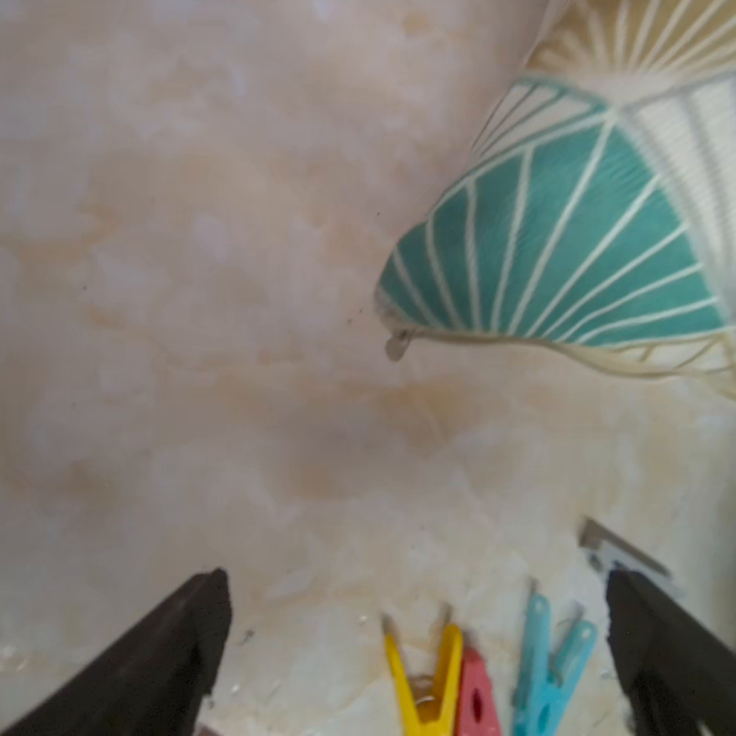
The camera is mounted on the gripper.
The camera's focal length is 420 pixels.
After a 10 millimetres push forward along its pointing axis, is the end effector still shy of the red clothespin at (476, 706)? yes
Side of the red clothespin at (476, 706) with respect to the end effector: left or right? right
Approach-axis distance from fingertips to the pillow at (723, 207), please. 4.3 centimetres
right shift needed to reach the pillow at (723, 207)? yes
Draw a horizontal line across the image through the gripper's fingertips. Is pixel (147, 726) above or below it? below
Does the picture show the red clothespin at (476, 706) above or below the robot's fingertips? below
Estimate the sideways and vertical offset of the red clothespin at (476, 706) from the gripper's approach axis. 2.5 centimetres right, 10.3 centimetres down
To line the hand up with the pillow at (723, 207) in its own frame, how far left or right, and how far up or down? 7.4 centimetres right, 7.2 centimetres up
